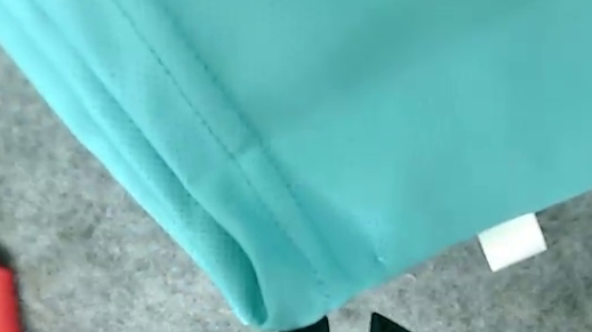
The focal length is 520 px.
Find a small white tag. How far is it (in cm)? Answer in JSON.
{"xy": [512, 243], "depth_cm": 12.8}
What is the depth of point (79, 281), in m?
0.122
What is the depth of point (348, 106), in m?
0.103
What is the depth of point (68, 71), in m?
0.099
